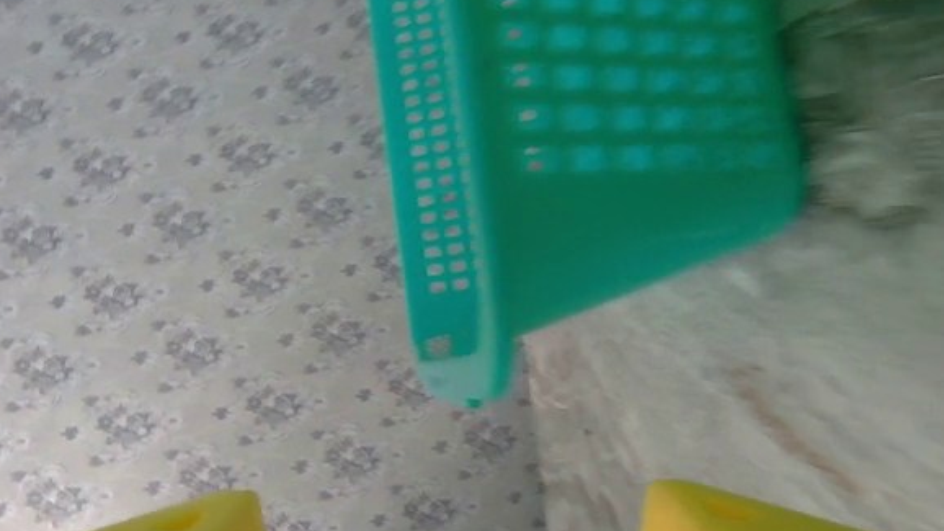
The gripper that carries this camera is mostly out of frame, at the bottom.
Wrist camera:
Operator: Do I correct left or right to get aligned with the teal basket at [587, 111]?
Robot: right
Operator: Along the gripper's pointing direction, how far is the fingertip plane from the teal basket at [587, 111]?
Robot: 8.8cm
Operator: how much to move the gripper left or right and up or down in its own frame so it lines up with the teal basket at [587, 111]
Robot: 3.3cm right, 4.2cm up
